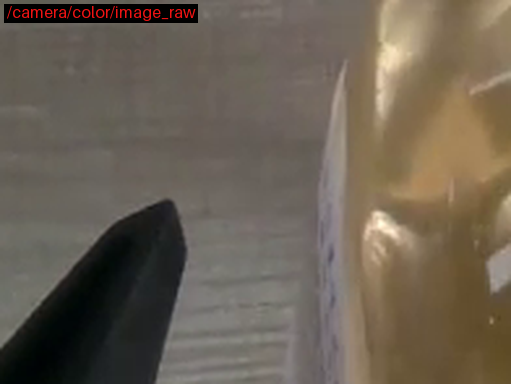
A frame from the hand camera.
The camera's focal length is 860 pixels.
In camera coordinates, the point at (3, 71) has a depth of 0.220 m.
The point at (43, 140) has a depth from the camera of 0.212 m.
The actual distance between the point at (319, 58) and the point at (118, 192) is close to 0.061 m.
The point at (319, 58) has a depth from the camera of 0.224 m.
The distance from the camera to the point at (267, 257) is 0.201 m.
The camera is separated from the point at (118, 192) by 0.207 m.
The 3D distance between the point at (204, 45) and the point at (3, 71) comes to 0.046 m.
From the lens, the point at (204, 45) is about 0.224 m away.
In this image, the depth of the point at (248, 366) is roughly 0.190 m.
